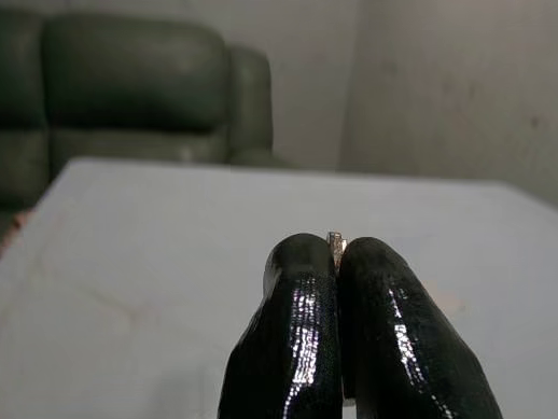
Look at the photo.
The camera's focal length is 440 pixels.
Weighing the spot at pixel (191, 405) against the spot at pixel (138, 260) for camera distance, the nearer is the spot at pixel (191, 405).
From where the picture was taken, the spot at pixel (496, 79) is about 0.97 m away.
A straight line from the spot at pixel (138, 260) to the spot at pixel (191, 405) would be 0.19 m long.
